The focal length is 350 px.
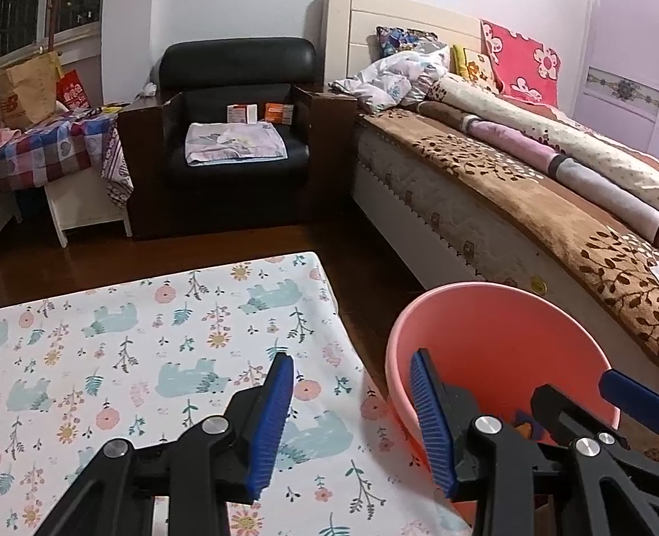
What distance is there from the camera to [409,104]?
4.299 ft

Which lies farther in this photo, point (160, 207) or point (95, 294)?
point (160, 207)

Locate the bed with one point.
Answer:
(546, 214)

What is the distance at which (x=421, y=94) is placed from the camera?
50.65 inches

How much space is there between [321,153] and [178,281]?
104.4cm

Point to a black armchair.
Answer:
(237, 68)

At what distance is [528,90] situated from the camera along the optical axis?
1865 millimetres

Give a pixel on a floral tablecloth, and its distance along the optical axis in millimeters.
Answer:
(124, 350), 280 millimeters

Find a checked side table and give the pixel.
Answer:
(17,164)

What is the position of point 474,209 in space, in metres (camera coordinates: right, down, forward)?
(0.331, -0.135, 0.738)

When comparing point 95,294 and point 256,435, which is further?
point 95,294

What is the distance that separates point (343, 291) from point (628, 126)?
105.37 inches

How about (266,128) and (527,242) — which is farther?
(266,128)

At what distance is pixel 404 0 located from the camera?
1.473 metres

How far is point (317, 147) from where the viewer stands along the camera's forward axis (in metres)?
1.265

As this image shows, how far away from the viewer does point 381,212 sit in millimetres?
1219

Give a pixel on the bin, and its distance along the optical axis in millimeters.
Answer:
(496, 344), 354 millimeters

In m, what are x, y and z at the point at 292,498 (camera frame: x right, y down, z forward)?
(-0.027, 0.153, 0.193)

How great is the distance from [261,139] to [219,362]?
1.129 metres

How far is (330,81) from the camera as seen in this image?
1644 mm

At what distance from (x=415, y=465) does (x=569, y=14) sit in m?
3.263

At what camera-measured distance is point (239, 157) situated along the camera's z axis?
1166 mm
